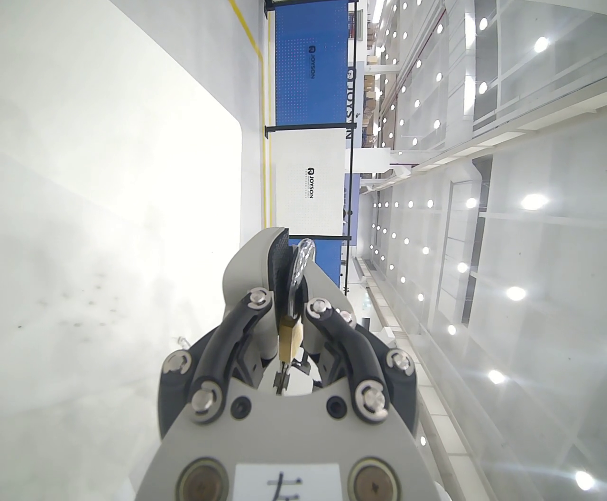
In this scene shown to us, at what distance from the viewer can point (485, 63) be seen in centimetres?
512.3

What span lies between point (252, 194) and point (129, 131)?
2.447 metres

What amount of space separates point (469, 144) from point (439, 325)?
18.077 feet

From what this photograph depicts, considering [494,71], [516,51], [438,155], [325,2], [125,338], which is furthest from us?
[438,155]

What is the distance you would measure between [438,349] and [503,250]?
152.27 inches

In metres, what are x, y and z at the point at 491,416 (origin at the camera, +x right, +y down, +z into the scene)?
(5.065, 4.282, 5.381)

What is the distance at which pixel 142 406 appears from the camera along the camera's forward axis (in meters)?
0.316

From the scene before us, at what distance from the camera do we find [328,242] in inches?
123.00

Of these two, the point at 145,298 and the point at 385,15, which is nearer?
the point at 145,298

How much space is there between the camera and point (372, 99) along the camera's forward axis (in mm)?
8519

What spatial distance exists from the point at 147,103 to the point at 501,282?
24.104 ft

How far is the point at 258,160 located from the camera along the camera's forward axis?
2.735m

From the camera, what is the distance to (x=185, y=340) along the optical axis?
1.355ft

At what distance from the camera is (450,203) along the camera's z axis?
692.7cm

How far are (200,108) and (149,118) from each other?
0.448ft

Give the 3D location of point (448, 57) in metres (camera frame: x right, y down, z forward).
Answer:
(4.369, -5.520, 5.987)

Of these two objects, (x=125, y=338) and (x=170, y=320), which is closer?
(x=125, y=338)

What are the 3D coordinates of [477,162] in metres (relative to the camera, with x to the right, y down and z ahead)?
(5.034, -2.452, 6.014)

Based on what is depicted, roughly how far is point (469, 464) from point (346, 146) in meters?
8.740

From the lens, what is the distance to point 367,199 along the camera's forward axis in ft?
31.302

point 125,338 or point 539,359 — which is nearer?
point 125,338

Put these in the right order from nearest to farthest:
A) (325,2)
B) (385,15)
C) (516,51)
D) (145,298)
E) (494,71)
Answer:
(145,298), (325,2), (516,51), (494,71), (385,15)

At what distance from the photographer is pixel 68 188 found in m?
0.200
